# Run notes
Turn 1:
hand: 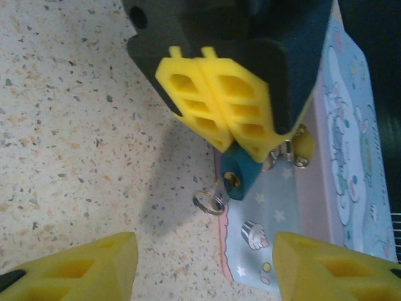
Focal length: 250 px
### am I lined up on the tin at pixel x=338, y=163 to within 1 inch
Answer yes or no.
No

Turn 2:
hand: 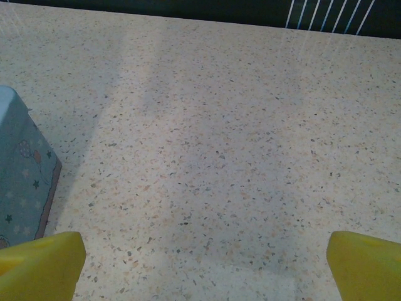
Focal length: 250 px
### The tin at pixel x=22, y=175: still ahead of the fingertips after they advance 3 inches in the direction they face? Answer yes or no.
No

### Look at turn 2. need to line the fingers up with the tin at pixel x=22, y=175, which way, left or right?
Left

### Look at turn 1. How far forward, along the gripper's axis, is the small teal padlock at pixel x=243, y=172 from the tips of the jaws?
0.9 inches

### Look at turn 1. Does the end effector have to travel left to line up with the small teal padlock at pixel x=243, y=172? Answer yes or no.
No

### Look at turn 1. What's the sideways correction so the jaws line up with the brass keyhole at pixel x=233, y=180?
0.5 inches right

